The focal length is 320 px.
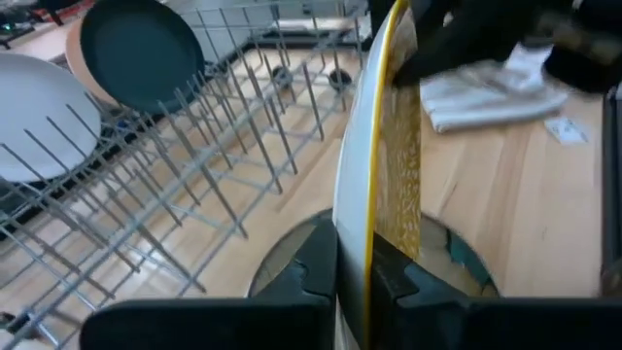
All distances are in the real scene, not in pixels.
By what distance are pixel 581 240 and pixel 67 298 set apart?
55.9cm

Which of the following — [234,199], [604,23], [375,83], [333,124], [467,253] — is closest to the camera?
[375,83]

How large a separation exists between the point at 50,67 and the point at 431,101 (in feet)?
1.95

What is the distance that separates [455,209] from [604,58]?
0.20m

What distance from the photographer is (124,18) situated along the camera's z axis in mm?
501

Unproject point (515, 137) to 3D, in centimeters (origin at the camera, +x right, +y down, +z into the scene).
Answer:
(25.8, -5.2, 40.0)

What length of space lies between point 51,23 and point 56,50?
81.8 cm

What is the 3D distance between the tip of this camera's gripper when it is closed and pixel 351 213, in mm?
23

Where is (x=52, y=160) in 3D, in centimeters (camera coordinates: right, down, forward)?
(-40.2, -2.6, 48.0)

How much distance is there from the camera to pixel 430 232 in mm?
301

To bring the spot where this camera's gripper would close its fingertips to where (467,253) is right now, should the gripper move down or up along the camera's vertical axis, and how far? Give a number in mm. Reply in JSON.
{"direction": "down", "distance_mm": 47}

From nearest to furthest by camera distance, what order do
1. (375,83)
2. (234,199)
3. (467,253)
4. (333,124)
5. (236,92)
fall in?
(375,83) → (467,253) → (234,199) → (333,124) → (236,92)

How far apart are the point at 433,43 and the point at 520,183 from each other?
248mm

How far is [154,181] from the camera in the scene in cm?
48.2

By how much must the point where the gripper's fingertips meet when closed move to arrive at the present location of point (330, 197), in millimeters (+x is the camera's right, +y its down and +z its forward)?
(11, 6, 290)

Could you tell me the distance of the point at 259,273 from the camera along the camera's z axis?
0.30 m

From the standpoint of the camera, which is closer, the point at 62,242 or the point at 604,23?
the point at 604,23

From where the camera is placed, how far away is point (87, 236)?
17.18 inches

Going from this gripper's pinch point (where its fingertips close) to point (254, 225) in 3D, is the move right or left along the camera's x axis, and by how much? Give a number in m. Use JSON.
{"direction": "left", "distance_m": 0.085}

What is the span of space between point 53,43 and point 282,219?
2162mm

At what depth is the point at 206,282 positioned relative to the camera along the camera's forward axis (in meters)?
0.35

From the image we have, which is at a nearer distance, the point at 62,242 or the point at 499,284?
the point at 499,284

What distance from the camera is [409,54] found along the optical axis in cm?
18.2

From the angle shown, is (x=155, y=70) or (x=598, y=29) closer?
(x=598, y=29)

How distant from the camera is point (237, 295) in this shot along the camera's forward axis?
33.1 centimetres

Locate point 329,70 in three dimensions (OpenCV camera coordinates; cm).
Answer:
(3.3, -21.8, 64.0)

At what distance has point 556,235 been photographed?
298 millimetres
